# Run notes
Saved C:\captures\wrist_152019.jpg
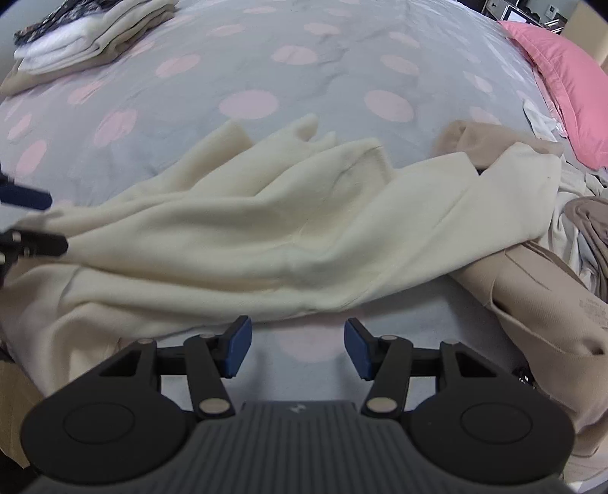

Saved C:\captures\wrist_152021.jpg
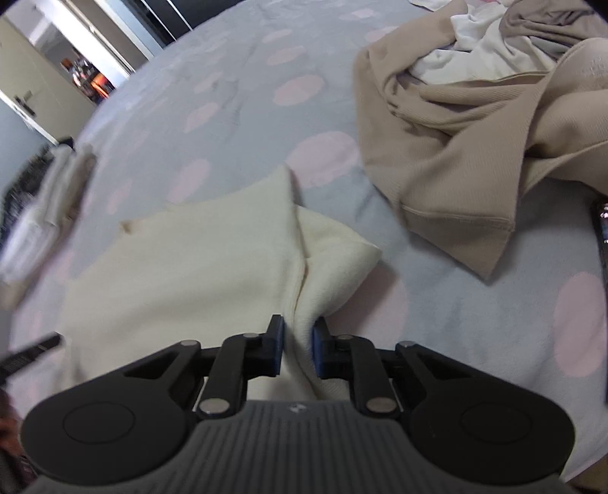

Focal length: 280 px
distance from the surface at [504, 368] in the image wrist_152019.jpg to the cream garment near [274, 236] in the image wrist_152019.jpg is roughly 25.4cm
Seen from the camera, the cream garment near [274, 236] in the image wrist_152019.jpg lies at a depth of 21.8cm.
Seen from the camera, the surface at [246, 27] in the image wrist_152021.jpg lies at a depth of 61.7cm.
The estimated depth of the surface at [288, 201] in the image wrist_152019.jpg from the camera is 20.9cm.
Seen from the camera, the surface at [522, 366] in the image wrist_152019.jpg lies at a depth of 20.9cm.
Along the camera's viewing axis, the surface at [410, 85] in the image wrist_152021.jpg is 24.2cm out.
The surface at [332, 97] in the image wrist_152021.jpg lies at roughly 29.6cm from the camera.
